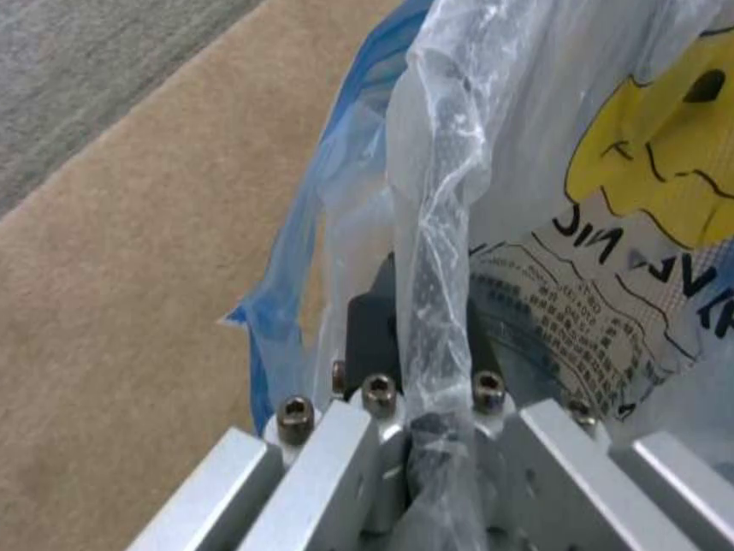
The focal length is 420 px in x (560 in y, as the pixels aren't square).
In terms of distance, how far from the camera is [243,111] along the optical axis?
49.2 centimetres

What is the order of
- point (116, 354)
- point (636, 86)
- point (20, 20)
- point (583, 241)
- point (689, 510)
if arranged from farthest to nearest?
point (20, 20), point (116, 354), point (583, 241), point (636, 86), point (689, 510)

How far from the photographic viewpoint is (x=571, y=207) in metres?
0.244

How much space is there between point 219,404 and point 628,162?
366 mm

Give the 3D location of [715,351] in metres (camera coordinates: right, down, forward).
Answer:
(0.200, 0.032, 0.232)

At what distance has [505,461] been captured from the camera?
0.314ft

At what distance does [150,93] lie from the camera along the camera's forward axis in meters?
0.477

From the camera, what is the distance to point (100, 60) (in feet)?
1.578

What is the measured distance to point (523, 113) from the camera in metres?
0.192

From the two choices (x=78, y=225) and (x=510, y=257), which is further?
(x=78, y=225)

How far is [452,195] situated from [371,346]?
0.040 m

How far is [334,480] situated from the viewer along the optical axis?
0.251ft

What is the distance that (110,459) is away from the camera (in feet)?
1.235

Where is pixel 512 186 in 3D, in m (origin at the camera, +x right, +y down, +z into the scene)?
(0.079, -0.036, 0.225)

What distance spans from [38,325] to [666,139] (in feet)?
1.683

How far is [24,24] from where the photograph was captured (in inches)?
18.70

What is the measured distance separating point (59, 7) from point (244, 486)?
23.56 inches

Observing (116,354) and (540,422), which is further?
(116,354)

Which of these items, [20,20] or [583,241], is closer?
[583,241]

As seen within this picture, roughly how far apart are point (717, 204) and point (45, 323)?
1.734 feet

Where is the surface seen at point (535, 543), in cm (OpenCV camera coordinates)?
(3.7, 4.4, 8.8)

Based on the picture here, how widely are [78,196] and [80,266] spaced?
0.058 meters

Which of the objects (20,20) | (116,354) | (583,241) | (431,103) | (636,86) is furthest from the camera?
(20,20)
